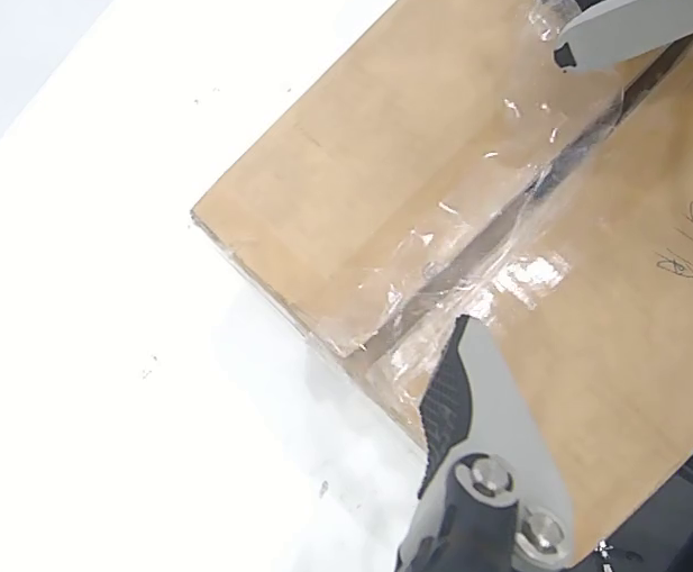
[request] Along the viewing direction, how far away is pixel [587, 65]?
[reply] 25.4 cm
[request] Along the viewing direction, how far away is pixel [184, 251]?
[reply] 44.9 cm
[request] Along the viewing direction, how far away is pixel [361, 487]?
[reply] 41.5 cm
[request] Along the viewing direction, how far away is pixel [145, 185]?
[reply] 46.1 cm
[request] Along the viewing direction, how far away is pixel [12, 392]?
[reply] 42.0 cm
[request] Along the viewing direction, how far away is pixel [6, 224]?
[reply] 45.1 cm
